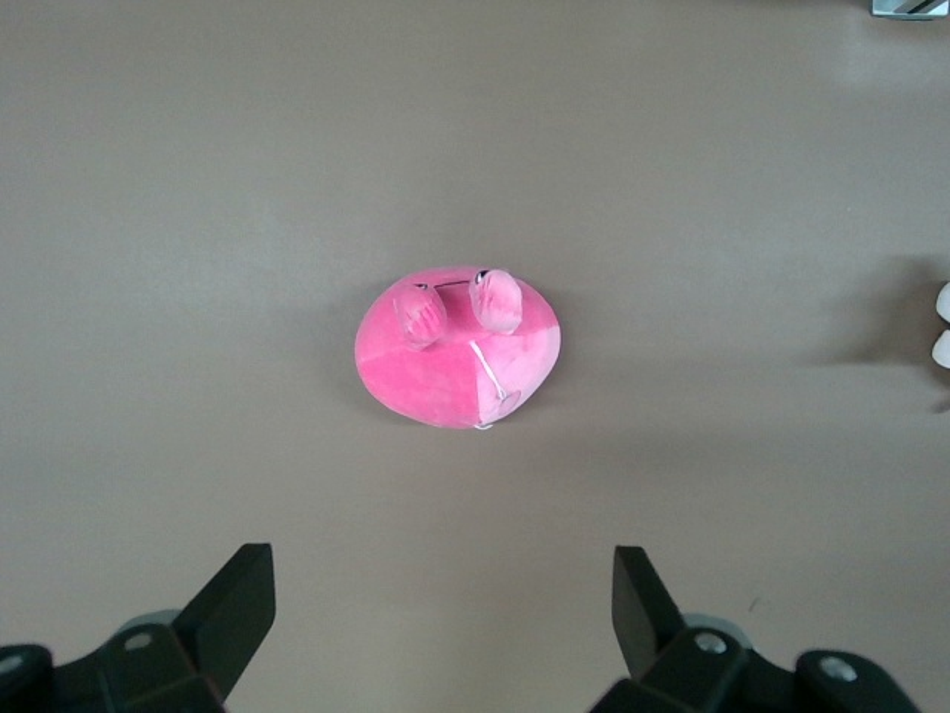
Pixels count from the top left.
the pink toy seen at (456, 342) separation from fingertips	0.316 metres
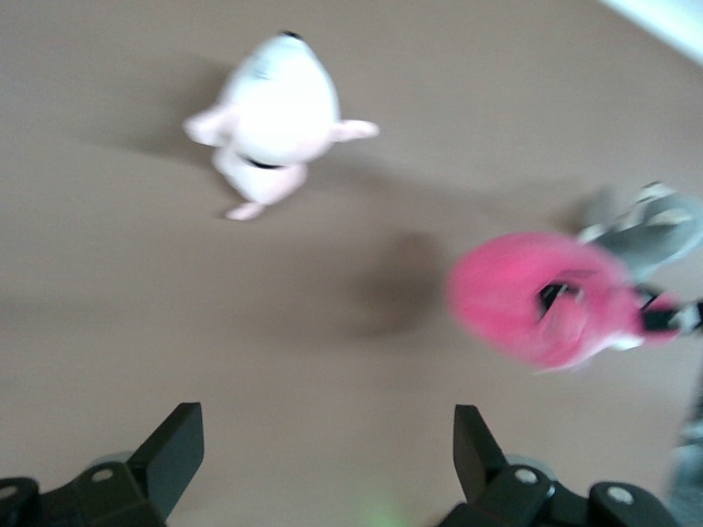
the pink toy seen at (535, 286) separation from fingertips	0.307 metres
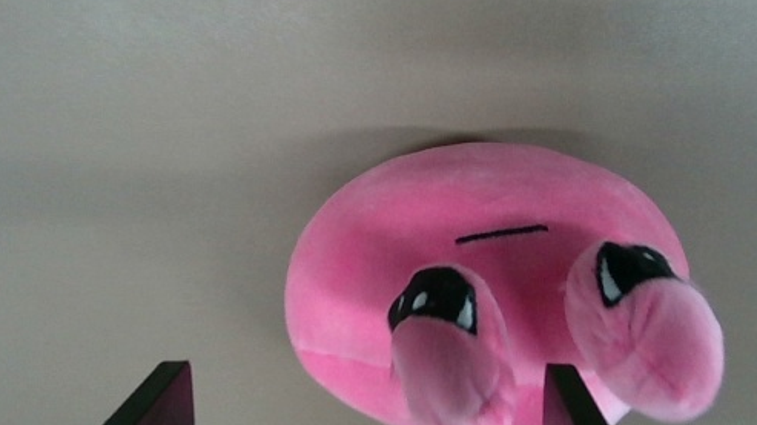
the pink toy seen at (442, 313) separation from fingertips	0.033 metres
